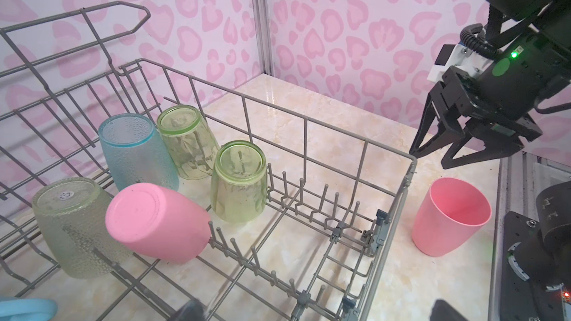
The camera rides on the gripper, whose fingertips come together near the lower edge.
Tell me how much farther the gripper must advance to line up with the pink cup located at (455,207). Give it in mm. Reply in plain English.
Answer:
Around 239 millimeters to go.
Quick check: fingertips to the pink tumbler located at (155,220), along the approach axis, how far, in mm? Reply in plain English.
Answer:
Around 129 millimeters to go.
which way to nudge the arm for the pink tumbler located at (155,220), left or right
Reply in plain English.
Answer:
Left, judging by the image.
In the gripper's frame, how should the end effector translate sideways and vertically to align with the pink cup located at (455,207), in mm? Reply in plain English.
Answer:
In the end effector's frame, pointing the fingers straight at the pink cup located at (455,207) calls for a shift of 223 millimeters to the right and 108 millimeters down.
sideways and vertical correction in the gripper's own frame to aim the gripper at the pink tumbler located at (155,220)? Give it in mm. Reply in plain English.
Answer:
You'd move 156 millimeters to the left and 48 millimeters down.
